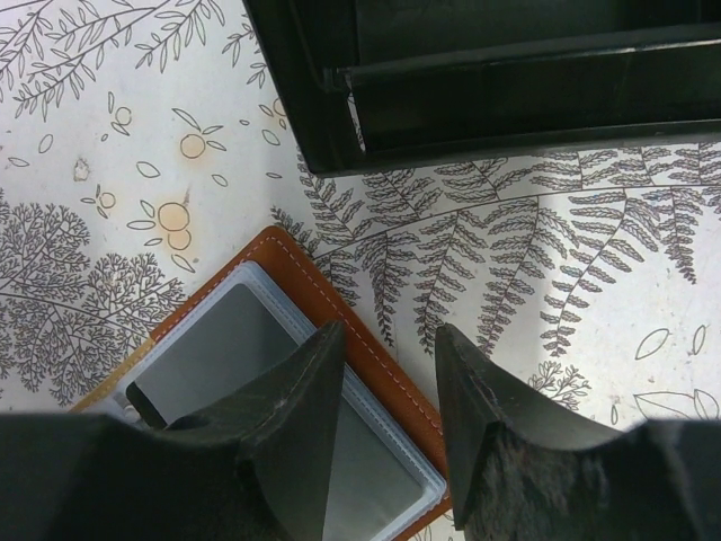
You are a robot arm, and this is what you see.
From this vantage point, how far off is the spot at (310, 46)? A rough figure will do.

The spot at (310, 46) sits about 10 cm away.

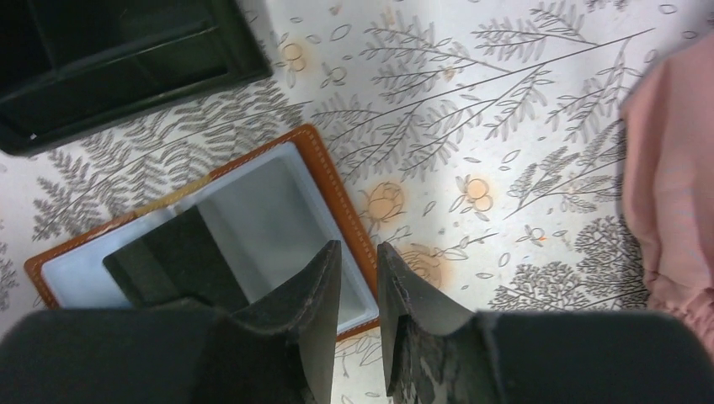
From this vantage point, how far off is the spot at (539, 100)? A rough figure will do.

The spot at (539, 100) sits about 17 cm away.

